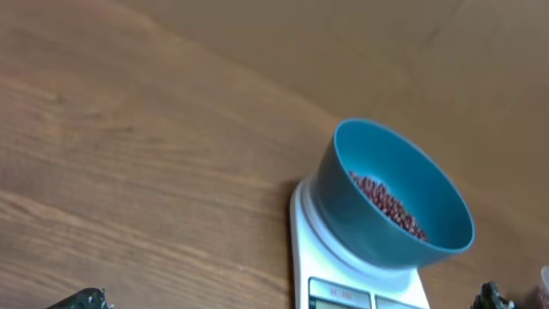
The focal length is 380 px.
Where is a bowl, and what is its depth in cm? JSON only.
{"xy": [370, 151], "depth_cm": 43.5}
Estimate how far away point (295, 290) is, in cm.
32.1
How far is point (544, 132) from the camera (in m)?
0.69
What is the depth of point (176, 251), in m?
0.30
